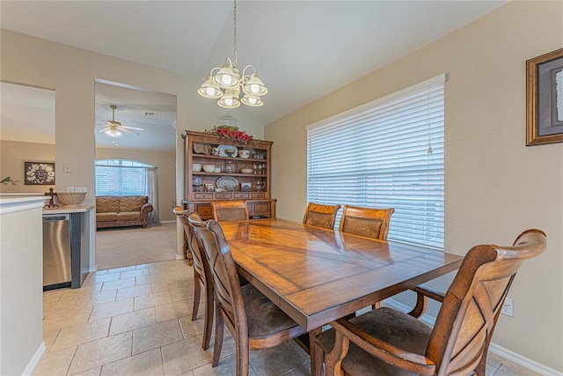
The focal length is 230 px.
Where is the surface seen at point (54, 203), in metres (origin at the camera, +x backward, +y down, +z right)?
(-2.93, 0.20, -2.94)

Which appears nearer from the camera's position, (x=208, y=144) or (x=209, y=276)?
(x=209, y=276)

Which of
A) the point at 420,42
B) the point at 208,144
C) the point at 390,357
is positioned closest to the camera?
the point at 390,357

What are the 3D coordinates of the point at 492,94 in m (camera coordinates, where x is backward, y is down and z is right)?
(-1.64, -0.68, 1.53)

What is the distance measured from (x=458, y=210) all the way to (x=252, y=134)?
3584mm

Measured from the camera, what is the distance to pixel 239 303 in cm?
106

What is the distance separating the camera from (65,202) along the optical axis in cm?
286

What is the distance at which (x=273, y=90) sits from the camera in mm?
3496

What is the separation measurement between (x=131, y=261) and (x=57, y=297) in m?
1.18

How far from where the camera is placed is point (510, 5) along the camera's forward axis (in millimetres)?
1547

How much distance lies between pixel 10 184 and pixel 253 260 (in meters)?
8.45

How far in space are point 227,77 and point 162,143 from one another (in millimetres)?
6369

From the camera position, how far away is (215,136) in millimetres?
3734

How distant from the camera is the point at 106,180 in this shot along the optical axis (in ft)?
23.6

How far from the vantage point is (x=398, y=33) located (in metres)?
2.03

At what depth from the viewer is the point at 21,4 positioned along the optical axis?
2400 mm

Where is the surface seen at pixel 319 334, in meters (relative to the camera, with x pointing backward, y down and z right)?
(-1.12, 0.73, 0.19)

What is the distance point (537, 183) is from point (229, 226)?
7.68ft

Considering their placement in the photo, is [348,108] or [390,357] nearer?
[390,357]

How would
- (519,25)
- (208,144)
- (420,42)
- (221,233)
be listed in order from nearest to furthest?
(221,233)
(519,25)
(420,42)
(208,144)

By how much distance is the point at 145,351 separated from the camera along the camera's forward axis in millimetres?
1611

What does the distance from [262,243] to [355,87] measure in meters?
2.19

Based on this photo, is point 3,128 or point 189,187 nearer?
point 189,187
